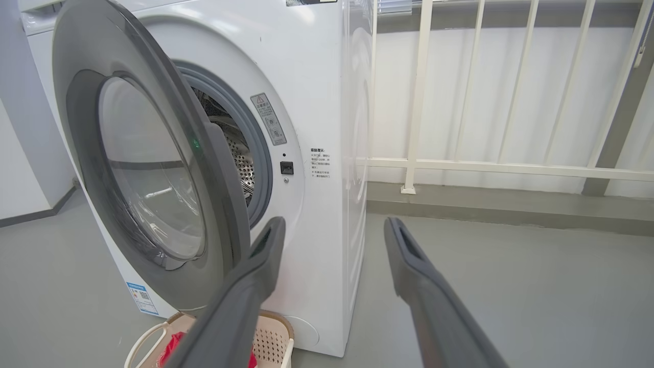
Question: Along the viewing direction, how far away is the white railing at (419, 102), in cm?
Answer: 104.4 cm

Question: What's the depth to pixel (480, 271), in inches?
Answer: 32.0 in

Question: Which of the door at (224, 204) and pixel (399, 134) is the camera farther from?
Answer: pixel (399, 134)

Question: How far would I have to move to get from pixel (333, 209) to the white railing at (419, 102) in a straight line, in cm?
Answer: 83.5 cm

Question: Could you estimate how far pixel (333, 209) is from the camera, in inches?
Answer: 16.0 in

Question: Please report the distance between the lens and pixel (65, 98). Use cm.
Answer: 41.1 cm

